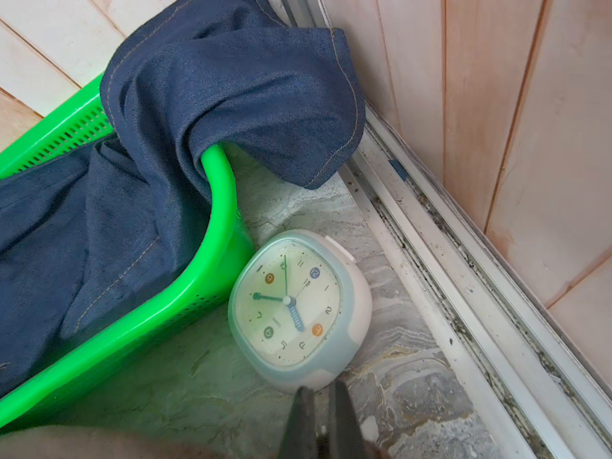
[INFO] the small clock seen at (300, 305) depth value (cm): 23.0
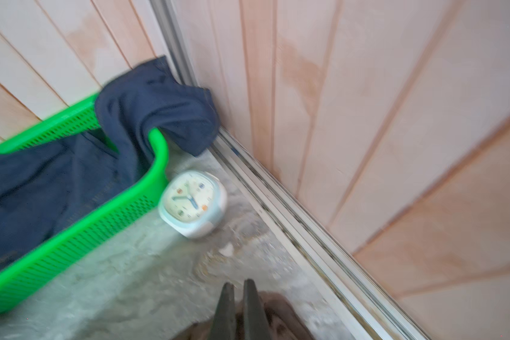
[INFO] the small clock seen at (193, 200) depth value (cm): 31.3
